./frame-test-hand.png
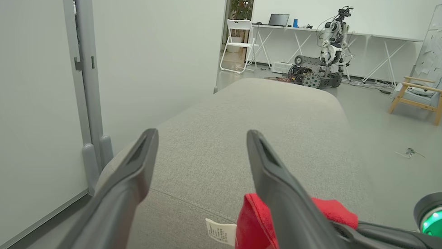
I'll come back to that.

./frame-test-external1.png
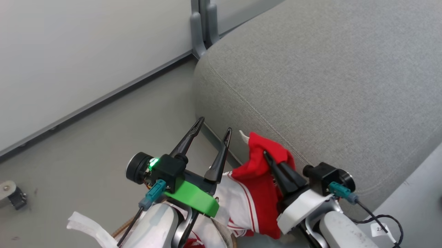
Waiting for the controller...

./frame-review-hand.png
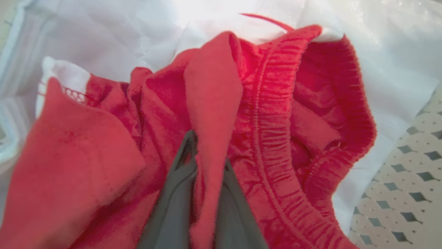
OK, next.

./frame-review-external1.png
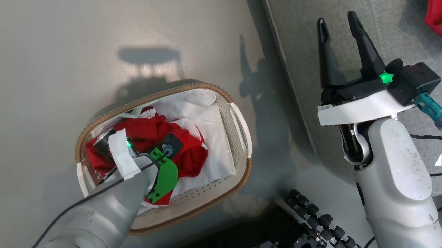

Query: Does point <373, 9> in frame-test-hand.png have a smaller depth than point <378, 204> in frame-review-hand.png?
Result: No.
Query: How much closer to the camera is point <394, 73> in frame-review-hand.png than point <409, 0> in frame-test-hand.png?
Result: 2.83 meters.
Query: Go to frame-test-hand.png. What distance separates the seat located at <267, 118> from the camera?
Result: ~0.65 meters.
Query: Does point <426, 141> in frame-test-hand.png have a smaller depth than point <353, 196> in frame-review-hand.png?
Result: No.
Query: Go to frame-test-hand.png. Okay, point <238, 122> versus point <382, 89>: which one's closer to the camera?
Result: Point <238, 122>.
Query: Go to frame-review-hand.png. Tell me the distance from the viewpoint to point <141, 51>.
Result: ~0.14 meters.
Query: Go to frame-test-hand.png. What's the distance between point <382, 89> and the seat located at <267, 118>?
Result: ~3.18 meters.
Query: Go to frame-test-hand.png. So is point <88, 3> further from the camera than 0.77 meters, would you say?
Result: No.
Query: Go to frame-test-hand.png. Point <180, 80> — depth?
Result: ~1.10 meters.
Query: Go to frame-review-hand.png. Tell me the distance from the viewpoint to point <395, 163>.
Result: ~0.16 meters.
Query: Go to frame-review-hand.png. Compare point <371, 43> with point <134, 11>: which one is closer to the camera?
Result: Point <134, 11>.
